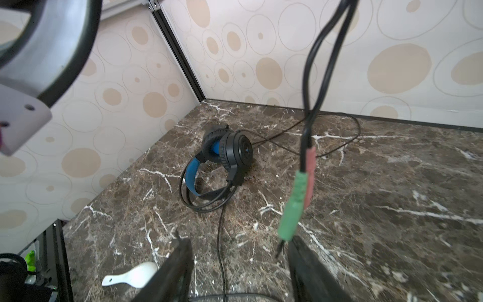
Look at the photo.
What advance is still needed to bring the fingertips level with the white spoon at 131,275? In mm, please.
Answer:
142 mm from the fingertips.
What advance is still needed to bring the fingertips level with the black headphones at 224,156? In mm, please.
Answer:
288 mm from the fingertips.
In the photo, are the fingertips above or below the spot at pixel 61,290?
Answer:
The fingertips appear above the spot at pixel 61,290 in the photo.
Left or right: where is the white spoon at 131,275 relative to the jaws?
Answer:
For the white spoon at 131,275, it's left.
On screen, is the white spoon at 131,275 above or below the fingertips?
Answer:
The white spoon at 131,275 appears below the fingertips in the photo.
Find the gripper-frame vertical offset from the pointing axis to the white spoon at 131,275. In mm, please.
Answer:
The up/down offset of the white spoon at 131,275 from the tool axis, in the gripper frame, is 288 mm down.
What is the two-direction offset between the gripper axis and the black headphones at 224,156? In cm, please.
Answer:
Move 3.4 cm to the left and 10.9 cm down.
